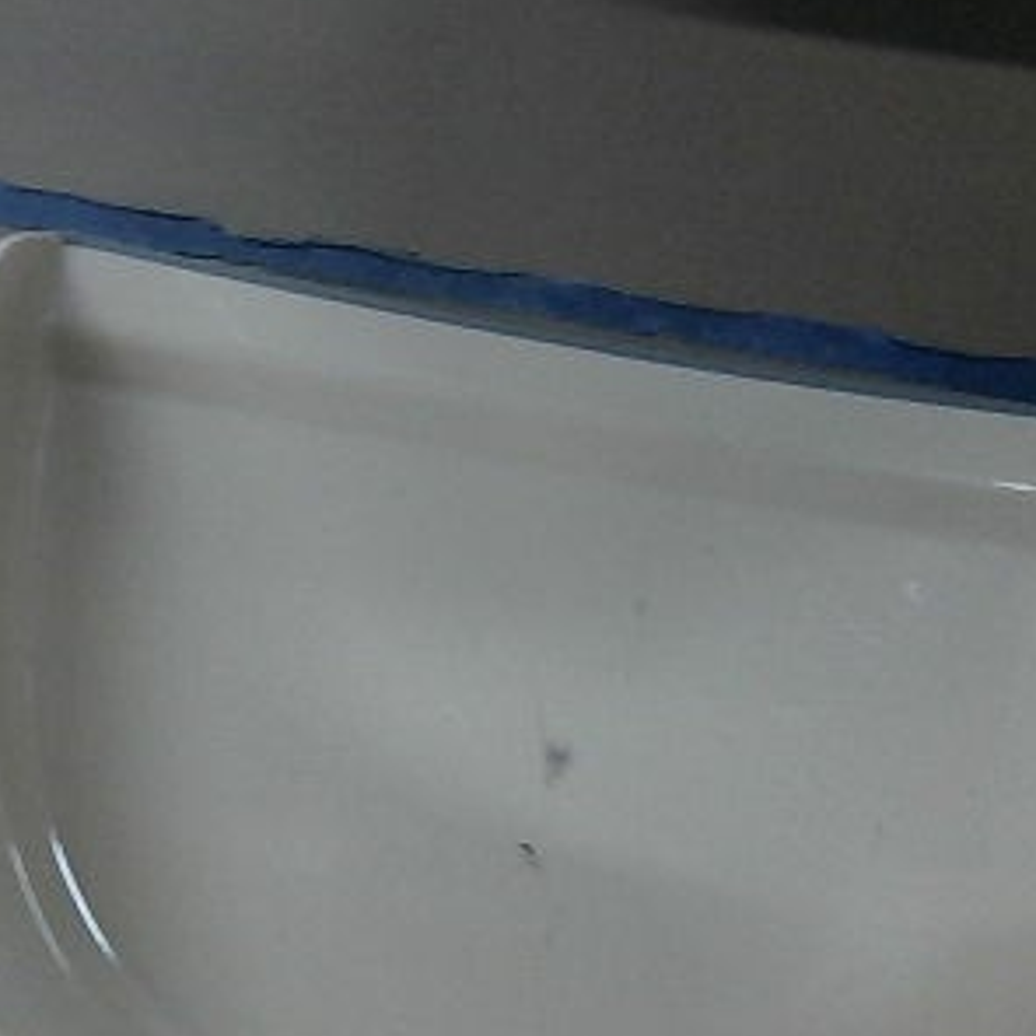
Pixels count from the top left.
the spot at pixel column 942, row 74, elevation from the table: 0.0 cm
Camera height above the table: 28.3 cm
